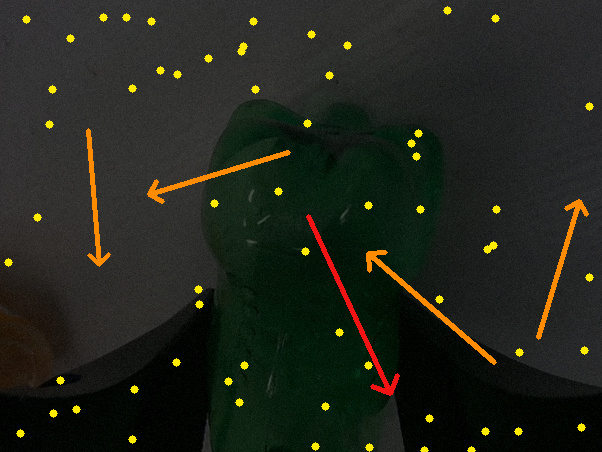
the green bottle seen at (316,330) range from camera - 10.1 cm.
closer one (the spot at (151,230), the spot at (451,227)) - The spot at (451,227).
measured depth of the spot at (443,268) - 14.1 cm.
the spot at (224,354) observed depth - 10.9 cm.
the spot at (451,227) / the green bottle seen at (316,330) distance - 6.1 cm.
